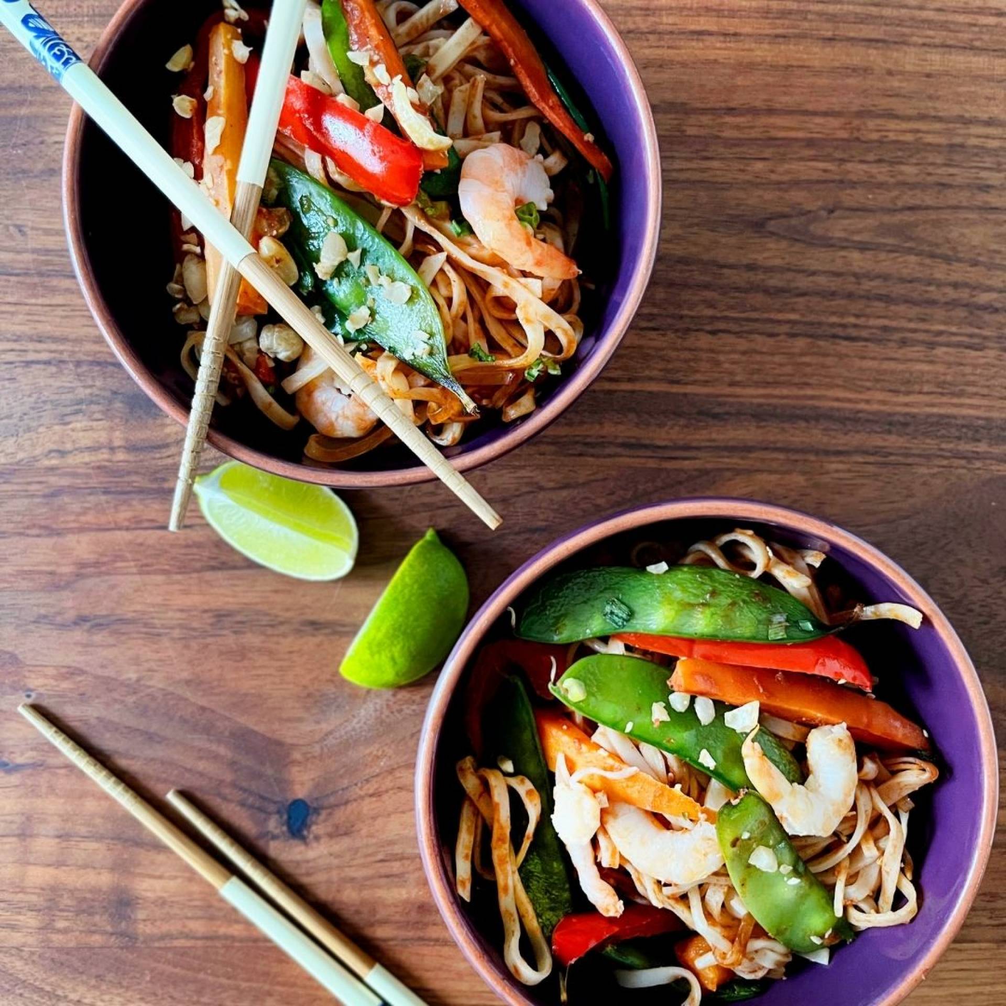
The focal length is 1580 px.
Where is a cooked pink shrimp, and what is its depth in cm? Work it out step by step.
Location: (500, 203)
Edge pixels: (478, 150), (549, 277)
Size in the image = √((549 - 478)² + (277 - 150)²) = 145 px
Actual size ≈ 3.6 cm
Depth = focal length × actual size / size in the image = 1580 × 3.6 / 145 = 39.2 cm
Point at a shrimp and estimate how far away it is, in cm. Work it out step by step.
Location: (580, 835)
Edge pixels: (558, 756), (611, 918)
Size in the image = √((611 - 558)² + (918 - 756)²) = 170 px
Actual size ≈ 4.2 cm
Depth = focal length × actual size / size in the image = 1580 × 4.2 / 170 = 39.0 cm
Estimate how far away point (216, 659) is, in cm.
45.8
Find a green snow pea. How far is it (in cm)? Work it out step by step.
Location: (665, 608)
Edge pixels: (526, 604), (828, 629)
Size in the image = √((828 - 526)² + (629 - 604)²) = 303 px
Actual size ≈ 7.6 cm
Depth = focal length × actual size / size in the image = 1580 × 7.6 / 303 = 39.6 cm
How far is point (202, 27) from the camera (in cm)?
39.3
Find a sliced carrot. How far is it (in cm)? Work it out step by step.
Location: (227, 149)
Edge pixels: (221, 22), (239, 314)
Size in the image = √((239 - 221)² + (314 - 22)²) = 293 px
Actual size ≈ 7.2 cm
Depth = focal length × actual size / size in the image = 1580 × 7.2 / 293 = 38.8 cm
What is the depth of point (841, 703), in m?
0.406
